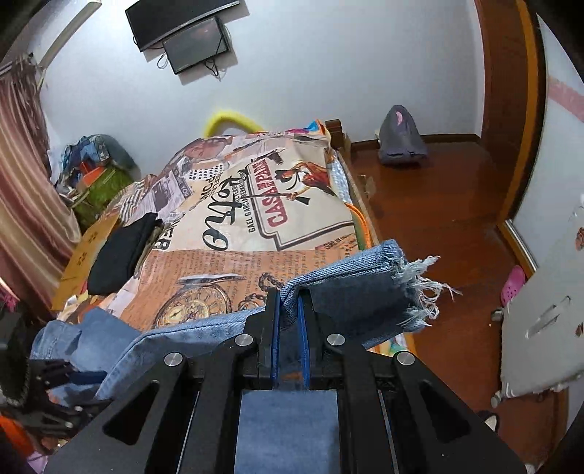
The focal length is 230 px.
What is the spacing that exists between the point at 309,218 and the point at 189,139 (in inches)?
59.13

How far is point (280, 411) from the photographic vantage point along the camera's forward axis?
0.208m

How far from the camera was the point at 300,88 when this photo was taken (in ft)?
4.080

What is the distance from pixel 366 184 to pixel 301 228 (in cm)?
69.9

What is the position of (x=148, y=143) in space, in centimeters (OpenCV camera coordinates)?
(-110.4, -79.6, 143.3)

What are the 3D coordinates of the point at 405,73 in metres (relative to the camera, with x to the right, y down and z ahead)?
(0.835, -1.181, 1.073)

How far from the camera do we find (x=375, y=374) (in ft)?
0.201

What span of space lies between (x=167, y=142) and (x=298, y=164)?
1.463 meters

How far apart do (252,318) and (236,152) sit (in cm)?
70.5

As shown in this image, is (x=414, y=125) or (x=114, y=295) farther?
(x=414, y=125)

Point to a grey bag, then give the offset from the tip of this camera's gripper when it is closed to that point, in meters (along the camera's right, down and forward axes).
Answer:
(402, 142), offset (0.743, -0.674, 1.074)

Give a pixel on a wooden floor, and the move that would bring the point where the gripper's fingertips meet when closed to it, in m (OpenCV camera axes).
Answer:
(438, 204), offset (0.846, -0.244, 0.901)

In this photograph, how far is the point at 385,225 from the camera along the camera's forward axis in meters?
1.042

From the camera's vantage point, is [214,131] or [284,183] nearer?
[284,183]

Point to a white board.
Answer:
(540, 321)

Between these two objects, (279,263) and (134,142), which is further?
(134,142)

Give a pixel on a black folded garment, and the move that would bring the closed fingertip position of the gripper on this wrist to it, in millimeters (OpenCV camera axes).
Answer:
(120, 252), offset (-434, -10, 346)

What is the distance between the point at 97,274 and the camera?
1.512 ft

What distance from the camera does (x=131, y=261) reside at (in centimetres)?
43.5

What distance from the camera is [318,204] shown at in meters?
0.435

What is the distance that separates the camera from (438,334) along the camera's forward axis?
2.086 ft
